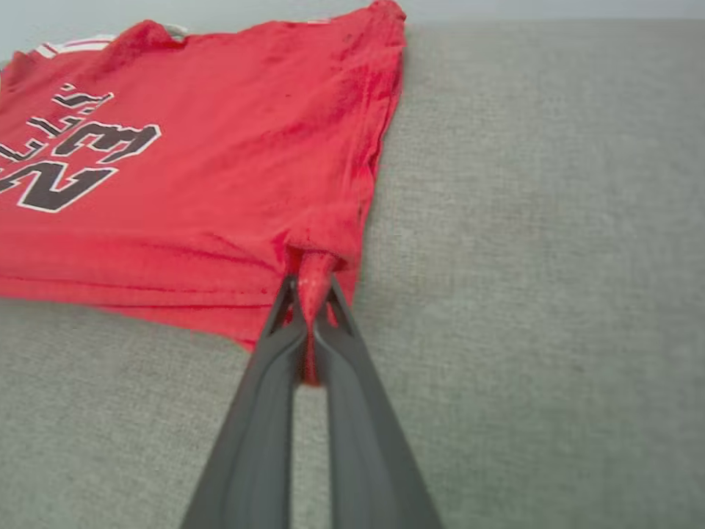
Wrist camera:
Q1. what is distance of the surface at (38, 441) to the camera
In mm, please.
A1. 127 mm

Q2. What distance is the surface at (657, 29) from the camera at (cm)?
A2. 25.2 cm

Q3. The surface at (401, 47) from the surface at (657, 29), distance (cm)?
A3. 17.5 cm

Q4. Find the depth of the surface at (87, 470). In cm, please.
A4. 12.2 cm

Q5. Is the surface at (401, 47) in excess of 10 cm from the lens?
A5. yes

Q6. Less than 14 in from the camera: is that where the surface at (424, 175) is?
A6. yes

